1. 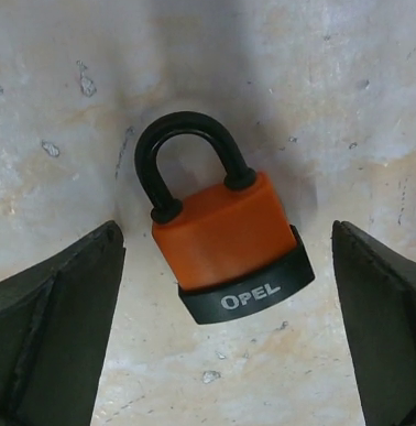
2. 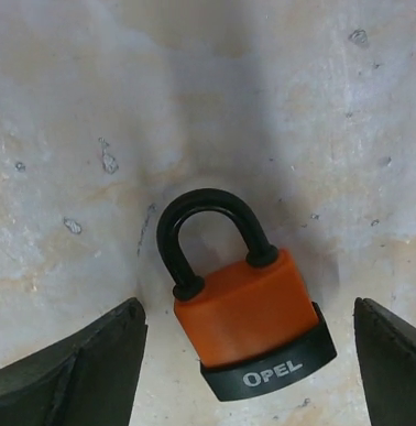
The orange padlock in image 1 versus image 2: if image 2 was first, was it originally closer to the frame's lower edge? yes
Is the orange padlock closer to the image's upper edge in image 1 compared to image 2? yes
